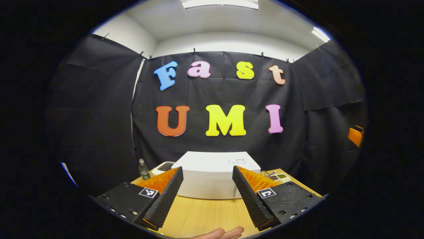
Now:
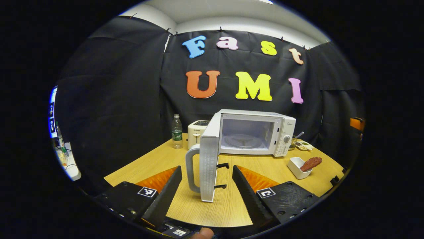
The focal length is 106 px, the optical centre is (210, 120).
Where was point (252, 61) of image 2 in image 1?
[225, 90]
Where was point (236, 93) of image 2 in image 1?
[206, 130]
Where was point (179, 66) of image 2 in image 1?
[150, 100]
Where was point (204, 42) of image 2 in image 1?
[175, 70]
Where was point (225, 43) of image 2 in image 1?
[196, 70]
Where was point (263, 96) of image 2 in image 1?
[235, 131]
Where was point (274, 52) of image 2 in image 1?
[251, 75]
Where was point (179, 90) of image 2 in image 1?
[150, 127]
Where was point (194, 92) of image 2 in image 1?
[164, 129]
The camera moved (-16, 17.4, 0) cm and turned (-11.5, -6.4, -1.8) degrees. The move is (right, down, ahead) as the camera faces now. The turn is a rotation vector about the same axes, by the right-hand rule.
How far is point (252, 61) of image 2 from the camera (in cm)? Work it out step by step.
In image 1: (225, 90)
Lens distortion: too large to triangulate
Depth by eye ≈ 80.8 cm
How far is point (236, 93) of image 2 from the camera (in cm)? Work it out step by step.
In image 1: (206, 130)
Lens distortion: too large to triangulate
Depth by eye ≈ 87.6 cm
